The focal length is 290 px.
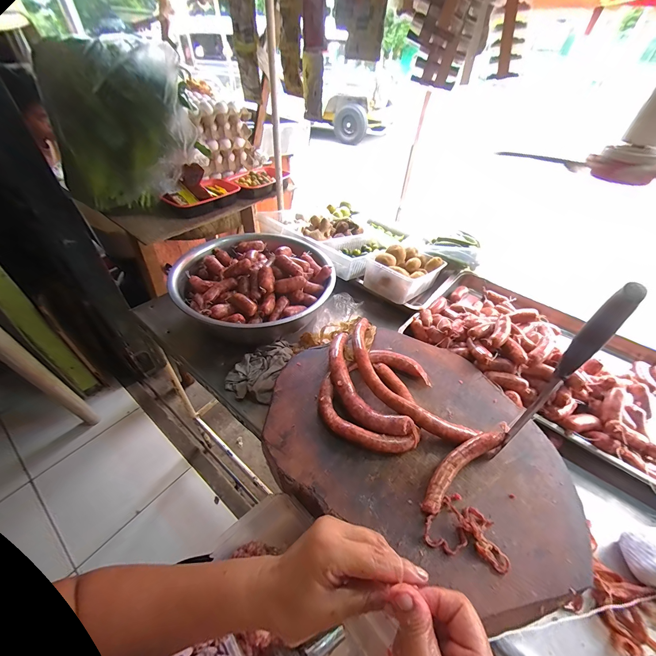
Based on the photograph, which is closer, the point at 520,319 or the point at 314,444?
the point at 314,444

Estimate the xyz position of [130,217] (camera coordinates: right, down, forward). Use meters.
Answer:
(-0.551, -0.309, 0.816)

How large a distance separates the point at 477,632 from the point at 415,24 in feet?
2.710

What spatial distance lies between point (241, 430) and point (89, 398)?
2.177 ft

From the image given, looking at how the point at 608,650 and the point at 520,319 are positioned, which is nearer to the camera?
the point at 608,650

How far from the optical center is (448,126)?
188.9 cm

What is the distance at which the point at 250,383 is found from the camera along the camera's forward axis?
58.6 centimetres

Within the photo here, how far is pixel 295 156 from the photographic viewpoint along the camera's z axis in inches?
62.26

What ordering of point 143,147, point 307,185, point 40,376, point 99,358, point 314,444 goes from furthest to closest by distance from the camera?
point 307,185 → point 99,358 → point 40,376 → point 143,147 → point 314,444

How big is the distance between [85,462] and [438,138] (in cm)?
255.9

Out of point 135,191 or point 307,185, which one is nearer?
point 135,191

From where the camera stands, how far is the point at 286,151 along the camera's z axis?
148.9 centimetres

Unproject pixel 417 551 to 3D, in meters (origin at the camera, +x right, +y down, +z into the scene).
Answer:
(0.106, 0.263, 0.344)

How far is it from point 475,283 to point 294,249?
0.558 m

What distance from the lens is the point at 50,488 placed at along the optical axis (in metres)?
1.059

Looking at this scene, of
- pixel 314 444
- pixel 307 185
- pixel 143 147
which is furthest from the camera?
pixel 307 185

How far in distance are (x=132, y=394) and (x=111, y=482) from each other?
1.290 ft

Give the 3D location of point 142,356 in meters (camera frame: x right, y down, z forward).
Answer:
(-0.855, 0.131, 1.347)

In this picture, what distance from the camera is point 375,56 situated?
599 millimetres

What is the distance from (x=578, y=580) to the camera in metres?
0.333

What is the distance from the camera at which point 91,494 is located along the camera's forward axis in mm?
1054

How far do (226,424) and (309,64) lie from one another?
1283mm

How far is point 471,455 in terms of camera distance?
1.339 feet
